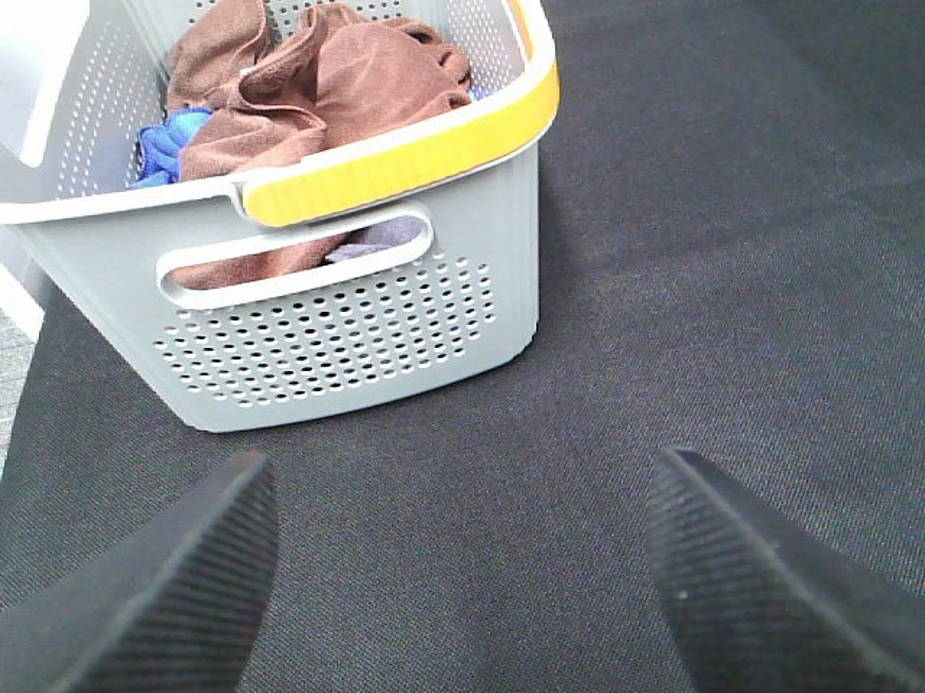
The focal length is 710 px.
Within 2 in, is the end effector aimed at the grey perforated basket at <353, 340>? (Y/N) N
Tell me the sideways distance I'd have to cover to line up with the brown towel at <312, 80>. Approximately 9.2 cm left.
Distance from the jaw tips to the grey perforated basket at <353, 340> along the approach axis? Still 24.2 cm.
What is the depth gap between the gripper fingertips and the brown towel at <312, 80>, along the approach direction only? 40.0 cm from the fingertips.
